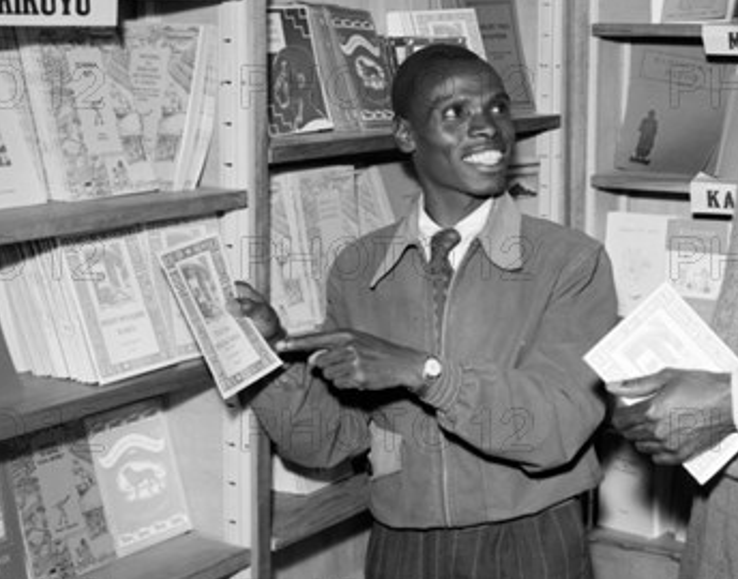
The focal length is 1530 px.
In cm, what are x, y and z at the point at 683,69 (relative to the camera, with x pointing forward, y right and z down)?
(370, 77, -54)

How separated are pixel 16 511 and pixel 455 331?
82 cm

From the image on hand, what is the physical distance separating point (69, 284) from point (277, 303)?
544mm

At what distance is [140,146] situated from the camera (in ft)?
8.96

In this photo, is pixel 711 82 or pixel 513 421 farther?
pixel 711 82

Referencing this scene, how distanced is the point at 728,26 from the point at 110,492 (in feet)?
5.58

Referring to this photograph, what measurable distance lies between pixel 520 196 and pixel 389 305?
3.73 ft

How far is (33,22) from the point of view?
2.38 metres

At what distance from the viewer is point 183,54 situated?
273cm

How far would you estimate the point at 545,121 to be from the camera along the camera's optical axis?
3.60 m

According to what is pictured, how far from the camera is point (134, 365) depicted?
266 centimetres

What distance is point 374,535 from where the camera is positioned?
8.87 feet

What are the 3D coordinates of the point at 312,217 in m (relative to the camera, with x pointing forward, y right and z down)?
(3.14, -0.12, -0.15)

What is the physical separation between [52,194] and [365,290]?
562 mm

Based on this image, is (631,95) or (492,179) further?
(631,95)

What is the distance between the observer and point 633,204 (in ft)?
12.7

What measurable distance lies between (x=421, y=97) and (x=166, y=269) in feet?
1.80

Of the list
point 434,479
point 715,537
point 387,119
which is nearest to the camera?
point 715,537

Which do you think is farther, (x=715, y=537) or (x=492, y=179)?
(x=492, y=179)

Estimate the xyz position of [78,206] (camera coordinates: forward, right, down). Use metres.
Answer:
(2.57, -0.48, -0.14)

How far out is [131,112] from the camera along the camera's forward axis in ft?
8.93

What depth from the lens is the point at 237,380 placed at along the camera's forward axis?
2.60m

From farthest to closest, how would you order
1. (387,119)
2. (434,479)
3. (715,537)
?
(387,119) → (434,479) → (715,537)
